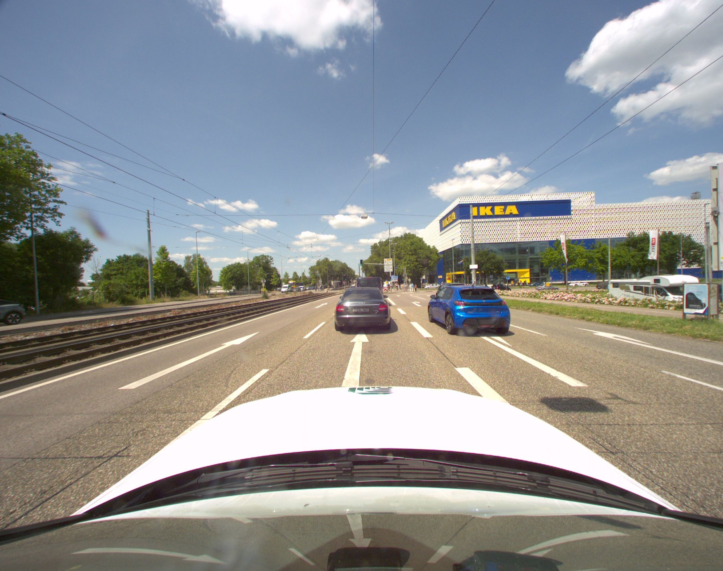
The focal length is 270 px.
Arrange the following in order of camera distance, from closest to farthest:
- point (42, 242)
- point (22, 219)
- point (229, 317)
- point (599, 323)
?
point (599, 323) → point (229, 317) → point (22, 219) → point (42, 242)

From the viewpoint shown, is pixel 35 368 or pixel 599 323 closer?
pixel 35 368

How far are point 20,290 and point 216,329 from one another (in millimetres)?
24396

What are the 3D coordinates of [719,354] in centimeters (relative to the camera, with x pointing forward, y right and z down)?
(538, 703, 139)

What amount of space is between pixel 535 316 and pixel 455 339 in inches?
262

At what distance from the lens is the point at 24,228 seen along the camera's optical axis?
2157 cm

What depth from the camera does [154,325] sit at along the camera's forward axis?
1254 centimetres

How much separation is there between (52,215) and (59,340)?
2026 centimetres

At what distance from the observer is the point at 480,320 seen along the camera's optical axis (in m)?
7.00

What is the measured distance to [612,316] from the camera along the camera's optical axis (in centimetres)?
993

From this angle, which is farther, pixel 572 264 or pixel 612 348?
pixel 572 264

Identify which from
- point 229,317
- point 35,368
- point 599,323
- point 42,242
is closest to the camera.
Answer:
point 35,368

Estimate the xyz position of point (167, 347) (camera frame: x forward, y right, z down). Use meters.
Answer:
(6.85, -5.04, 1.59)

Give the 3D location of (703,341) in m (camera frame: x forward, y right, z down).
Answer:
(6.57, 8.18, 1.39)

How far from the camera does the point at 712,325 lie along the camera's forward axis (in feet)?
23.9

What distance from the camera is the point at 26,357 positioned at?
6.64 metres

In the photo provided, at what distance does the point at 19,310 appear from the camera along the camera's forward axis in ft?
49.4

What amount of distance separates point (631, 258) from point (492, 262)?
38.4 meters

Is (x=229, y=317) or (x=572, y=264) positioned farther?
(x=572, y=264)

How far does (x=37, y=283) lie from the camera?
22.1m

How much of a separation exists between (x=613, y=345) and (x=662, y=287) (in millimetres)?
27988

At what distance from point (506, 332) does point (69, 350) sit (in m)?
12.2

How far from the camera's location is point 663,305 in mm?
12857
